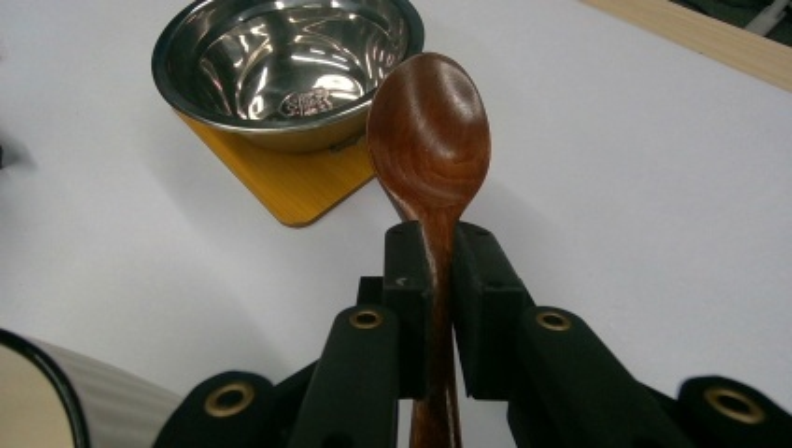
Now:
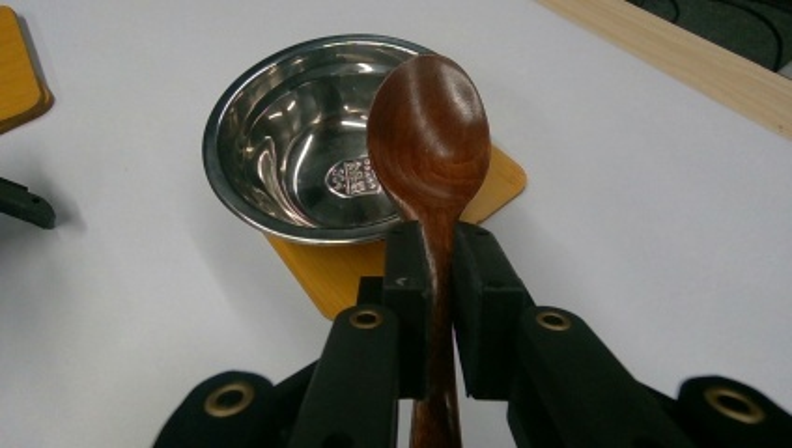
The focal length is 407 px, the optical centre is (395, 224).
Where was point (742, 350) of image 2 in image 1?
[674, 222]
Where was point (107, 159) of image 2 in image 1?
[57, 105]
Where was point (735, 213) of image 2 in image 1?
[663, 115]
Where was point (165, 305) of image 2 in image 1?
[121, 226]
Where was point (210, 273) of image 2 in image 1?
[166, 196]
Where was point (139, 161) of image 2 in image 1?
[91, 105]
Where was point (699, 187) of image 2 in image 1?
[631, 96]
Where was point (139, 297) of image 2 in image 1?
[94, 222]
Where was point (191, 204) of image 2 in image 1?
[146, 138]
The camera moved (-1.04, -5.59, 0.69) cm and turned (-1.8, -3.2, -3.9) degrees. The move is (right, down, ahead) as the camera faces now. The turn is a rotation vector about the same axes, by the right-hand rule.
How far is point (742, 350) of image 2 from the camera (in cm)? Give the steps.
In image 1: (674, 222)
Lens distortion: small
Corrected for the turn = (674, 222) rotated by (1.8, 3.2, 3.9) degrees = (709, 229)
Parallax in y = 229 - 350 = -121 px
Pixels from centre = 229 - 224 = 5 px
Depth = (focal length · move down - pixels from centre · move ahead) / parallax = (407 · (-5.59) - 5 · 0.69) / (-121) = (-2275.13 - 3.45) / (-121) = -2278.58 / (-121) = 18.8 cm
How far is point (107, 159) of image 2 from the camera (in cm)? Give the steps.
In image 1: (57, 105)
Lens distortion: small
Corrected for the turn = (57, 105) rotated by (1.8, 3.2, 3.9) degrees = (99, 75)
Parallax in y = 75 - 159 = -84 px
Pixels from centre = 75 - 224 = -149 px
Depth = (focal length · move down - pixels from centre · move ahead) / parallax = (407 · (-5.59) - (-149) · 0.69) / (-84) = (-2275.13 - (-102.81)) / (-84) = -2172.32 / (-84) = 25.9 cm
